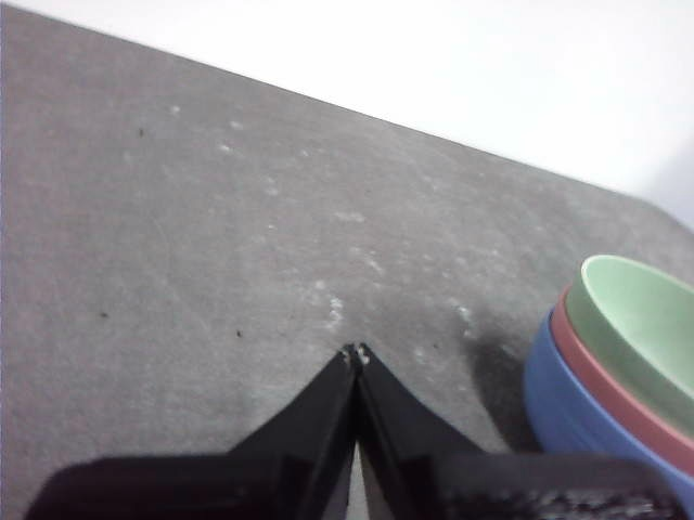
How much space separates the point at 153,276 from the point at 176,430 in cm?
11.3

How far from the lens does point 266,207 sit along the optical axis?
1.437 feet

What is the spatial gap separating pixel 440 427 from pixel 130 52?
678 mm

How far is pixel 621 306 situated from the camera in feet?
1.129

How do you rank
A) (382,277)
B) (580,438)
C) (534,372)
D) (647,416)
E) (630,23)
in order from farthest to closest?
(630,23) > (382,277) > (534,372) > (580,438) > (647,416)

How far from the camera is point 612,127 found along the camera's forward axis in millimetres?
944

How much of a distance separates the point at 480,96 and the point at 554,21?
0.152 m

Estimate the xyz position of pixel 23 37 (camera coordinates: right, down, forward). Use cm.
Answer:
(-36.1, -24.3, 53.3)

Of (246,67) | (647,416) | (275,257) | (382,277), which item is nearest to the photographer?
(647,416)

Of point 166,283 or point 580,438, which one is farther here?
point 166,283

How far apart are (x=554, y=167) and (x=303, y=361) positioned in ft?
2.733

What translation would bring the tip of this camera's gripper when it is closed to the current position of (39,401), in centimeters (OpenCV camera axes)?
(-14.0, 3.5, 8.6)

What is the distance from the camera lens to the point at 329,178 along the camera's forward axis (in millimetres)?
545

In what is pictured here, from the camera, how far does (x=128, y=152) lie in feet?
1.388

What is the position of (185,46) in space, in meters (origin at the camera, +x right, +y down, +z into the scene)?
(-0.231, -0.294, 0.676)

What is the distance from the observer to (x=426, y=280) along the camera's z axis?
1.449 feet

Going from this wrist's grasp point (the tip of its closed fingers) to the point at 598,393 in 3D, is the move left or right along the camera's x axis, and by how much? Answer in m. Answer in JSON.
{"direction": "right", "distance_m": 0.121}

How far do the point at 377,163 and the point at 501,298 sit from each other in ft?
0.861

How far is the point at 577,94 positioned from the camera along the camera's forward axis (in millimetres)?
873

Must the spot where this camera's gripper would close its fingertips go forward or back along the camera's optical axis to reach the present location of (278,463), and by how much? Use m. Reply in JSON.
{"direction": "back", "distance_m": 0.076}

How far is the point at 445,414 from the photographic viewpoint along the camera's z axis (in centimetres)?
30.9

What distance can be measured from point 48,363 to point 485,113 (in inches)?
30.95

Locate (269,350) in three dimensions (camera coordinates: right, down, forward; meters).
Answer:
(-0.052, 0.054, 0.296)

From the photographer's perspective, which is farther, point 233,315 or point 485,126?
point 485,126

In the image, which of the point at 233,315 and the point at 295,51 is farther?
the point at 295,51

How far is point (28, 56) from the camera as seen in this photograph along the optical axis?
501 millimetres

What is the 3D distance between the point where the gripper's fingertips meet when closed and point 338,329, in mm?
206
